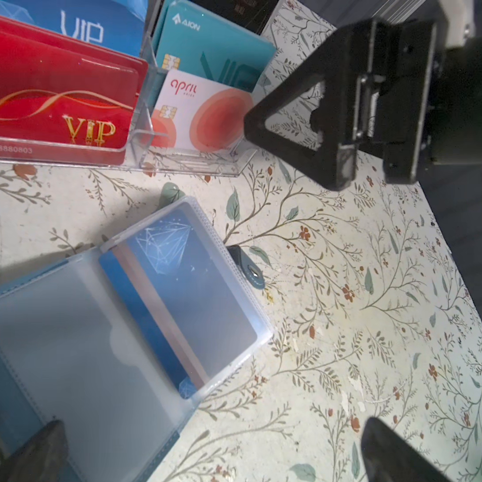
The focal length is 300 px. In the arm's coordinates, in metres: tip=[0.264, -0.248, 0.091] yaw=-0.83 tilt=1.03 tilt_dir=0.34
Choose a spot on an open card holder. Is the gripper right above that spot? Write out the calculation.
Open card holder: at (45, 350)
Spot straight below the gripper: (137, 431)
Offset right in the picture: about -0.045 m
Offset up in the picture: about 0.031 m
Picture right, in the arm's axes = (cos(yaw), sin(yaw)) = (cos(-0.83), sin(-0.83)) = (0.675, -0.738)
Picture up, in the arm's axes = (-sin(yaw), cos(yaw)) = (0.738, 0.675)
Move = offset right * picture right + offset up * picture up = -0.045 * (0.675, -0.738) + 0.031 * (0.738, 0.675) = (-0.007, 0.054) m
Target = tip + move = (0.264, -0.248) + (-0.007, 0.054) = (0.257, -0.194) m
Distance to move = sqrt((-0.007)^2 + 0.054^2) = 0.054 m
Lined up (within 0.02 m)? 0.054 >= 0.02, so no
